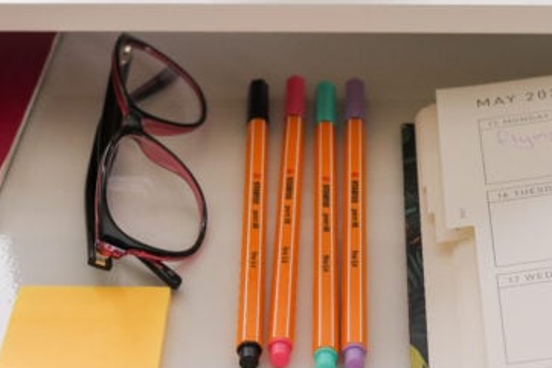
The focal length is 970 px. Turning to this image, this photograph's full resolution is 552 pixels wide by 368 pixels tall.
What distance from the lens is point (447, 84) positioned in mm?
684

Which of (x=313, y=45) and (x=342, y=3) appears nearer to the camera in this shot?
(x=342, y=3)

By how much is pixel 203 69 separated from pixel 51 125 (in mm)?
115

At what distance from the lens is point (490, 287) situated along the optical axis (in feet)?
1.67

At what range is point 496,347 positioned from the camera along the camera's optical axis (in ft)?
1.60

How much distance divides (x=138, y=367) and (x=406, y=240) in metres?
0.17

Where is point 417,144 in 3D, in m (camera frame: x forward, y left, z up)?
(0.62, -0.09, 0.03)

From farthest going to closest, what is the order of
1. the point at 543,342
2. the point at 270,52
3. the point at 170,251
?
1. the point at 270,52
2. the point at 170,251
3. the point at 543,342

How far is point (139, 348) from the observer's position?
535 mm

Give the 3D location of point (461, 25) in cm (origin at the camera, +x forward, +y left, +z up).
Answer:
(51, -10, 8)

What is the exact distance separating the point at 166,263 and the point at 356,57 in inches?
9.0

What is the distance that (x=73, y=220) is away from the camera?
1.99 feet

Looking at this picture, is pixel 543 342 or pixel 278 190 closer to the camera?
pixel 543 342

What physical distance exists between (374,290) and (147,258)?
131mm

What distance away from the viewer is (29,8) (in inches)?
21.1

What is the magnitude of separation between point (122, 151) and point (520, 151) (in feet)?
0.84

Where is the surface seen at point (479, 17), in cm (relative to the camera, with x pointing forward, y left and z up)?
(51, -11, 9)

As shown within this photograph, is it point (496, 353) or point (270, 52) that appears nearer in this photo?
point (496, 353)

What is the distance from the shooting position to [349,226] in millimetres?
579

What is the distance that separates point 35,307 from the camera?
56cm

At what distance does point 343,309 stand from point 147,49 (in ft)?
0.80

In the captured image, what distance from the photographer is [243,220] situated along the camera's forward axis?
59 cm

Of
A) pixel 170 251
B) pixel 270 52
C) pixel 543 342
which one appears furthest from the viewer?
pixel 270 52
